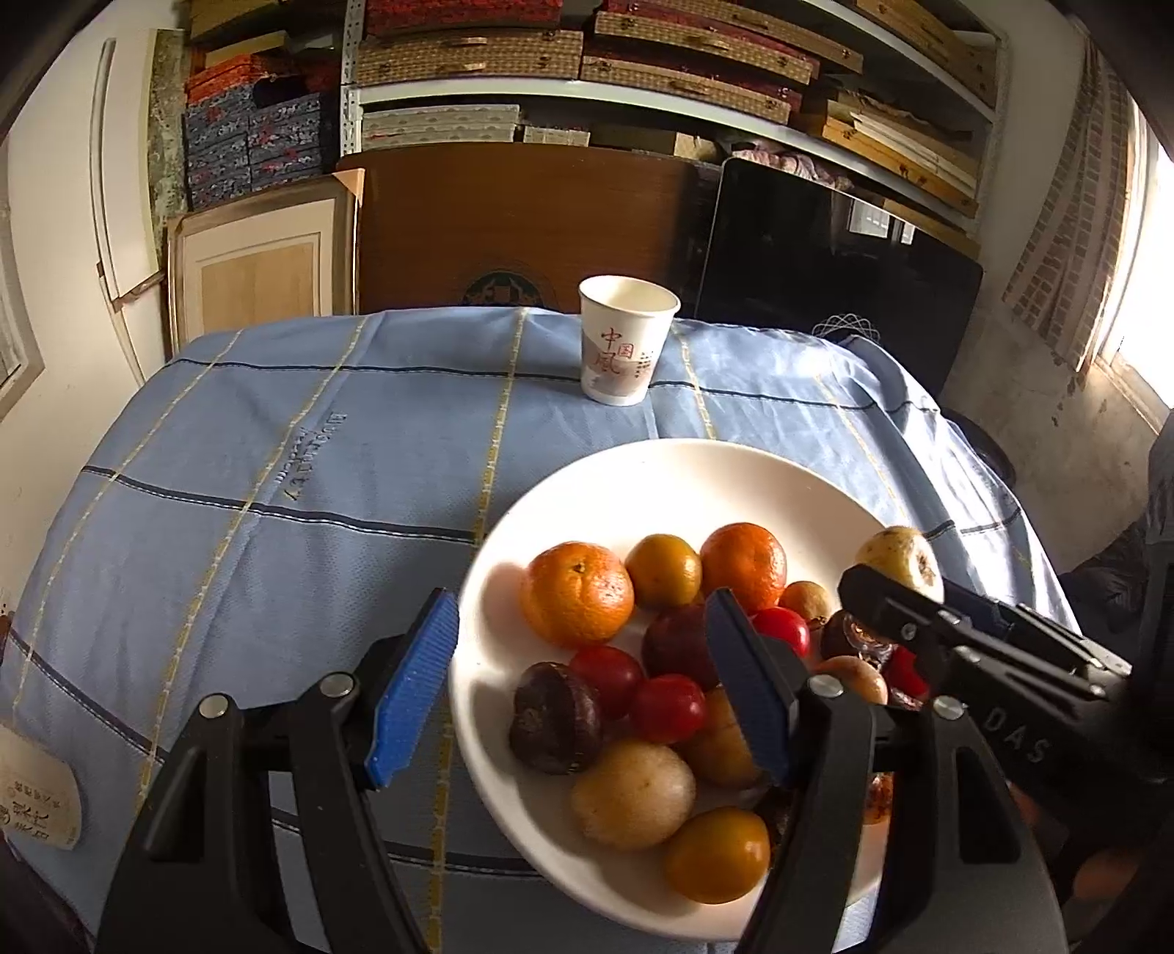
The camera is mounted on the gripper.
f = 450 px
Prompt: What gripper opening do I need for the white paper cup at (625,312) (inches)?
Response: Just about 2.3 inches.

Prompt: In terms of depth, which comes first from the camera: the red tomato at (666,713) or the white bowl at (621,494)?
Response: The nearer one is the red tomato.

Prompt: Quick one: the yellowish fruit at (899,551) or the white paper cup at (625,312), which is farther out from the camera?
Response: The white paper cup, I'd say.

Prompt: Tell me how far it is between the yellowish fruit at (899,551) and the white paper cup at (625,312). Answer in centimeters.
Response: ~22.3 centimeters

